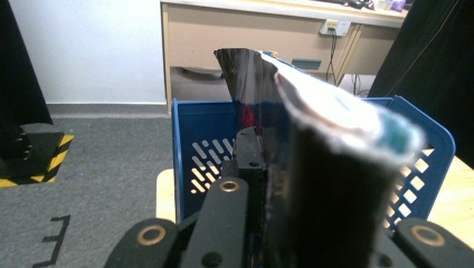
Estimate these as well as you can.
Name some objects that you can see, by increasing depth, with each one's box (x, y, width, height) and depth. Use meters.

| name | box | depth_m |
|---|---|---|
| blue plastic basket | [172, 96, 283, 133] | 0.238 |
| beige desk | [157, 157, 317, 92] | 0.521 |
| beige desk | [161, 0, 245, 107] | 1.352 |
| black curtain | [369, 0, 105, 168] | 1.408 |
| white power socket | [320, 19, 31, 18] | 1.486 |

